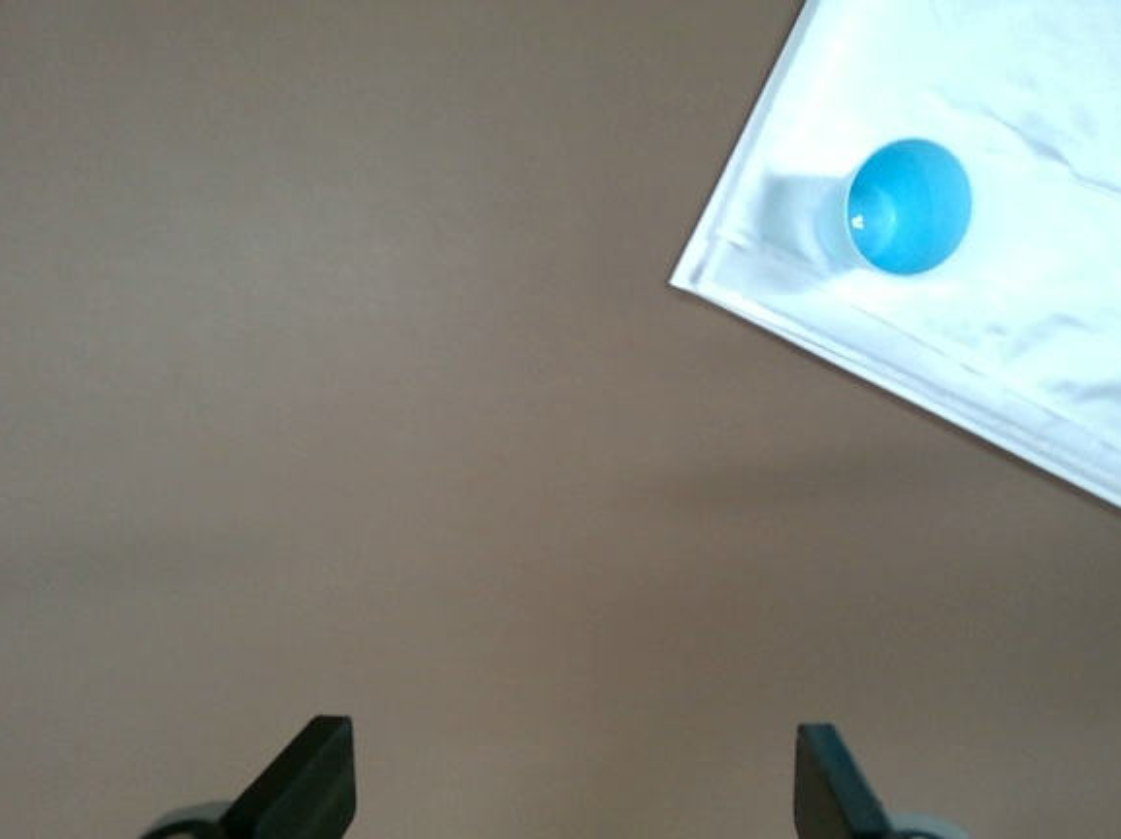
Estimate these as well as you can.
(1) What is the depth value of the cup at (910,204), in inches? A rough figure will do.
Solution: About 19 inches
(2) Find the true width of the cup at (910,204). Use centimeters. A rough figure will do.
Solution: About 9 centimeters
